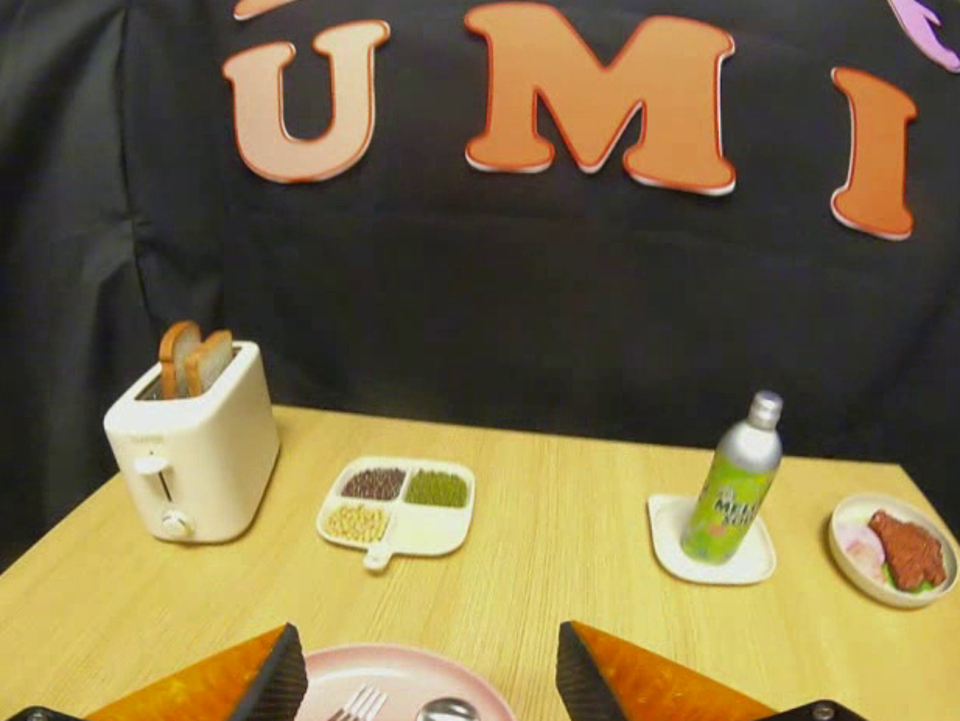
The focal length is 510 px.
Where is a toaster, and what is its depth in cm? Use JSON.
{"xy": [195, 457], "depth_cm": 42.3}
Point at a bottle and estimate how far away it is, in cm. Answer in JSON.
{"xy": [735, 481], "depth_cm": 38.8}
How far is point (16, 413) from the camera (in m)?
0.736
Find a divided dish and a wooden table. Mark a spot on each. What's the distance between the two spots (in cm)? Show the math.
Divided dish: pixel (395, 503), depth ≈ 54.5 cm
Wooden table: pixel (548, 576), depth ≈ 45.6 cm
Difference across the image ≈ 16.4 cm
Depth difference = 54.5 - 45.6 = 8.9 cm
Straight-line distance = sqrt(difference across the image^2 + depth difference^2) = sqrt(16.4^2 + 8.9^2) = 18.7 cm
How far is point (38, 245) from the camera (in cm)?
64.9
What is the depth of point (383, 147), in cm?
61.3
